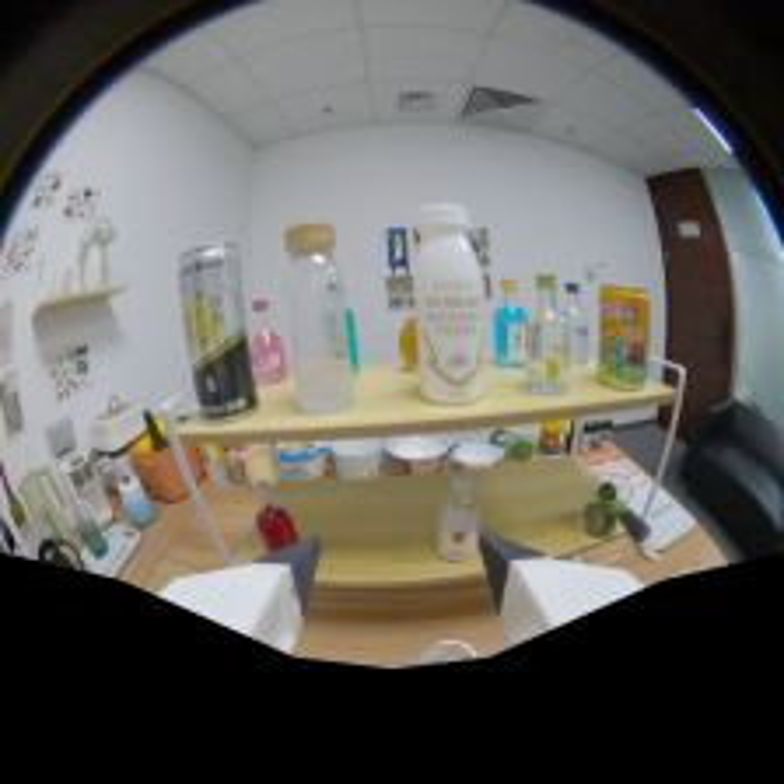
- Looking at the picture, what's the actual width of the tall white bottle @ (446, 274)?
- about 4.5 centimeters
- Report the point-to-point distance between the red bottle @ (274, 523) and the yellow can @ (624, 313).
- about 37.6 centimeters
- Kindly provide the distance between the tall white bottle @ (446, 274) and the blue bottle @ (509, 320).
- about 14.0 centimeters
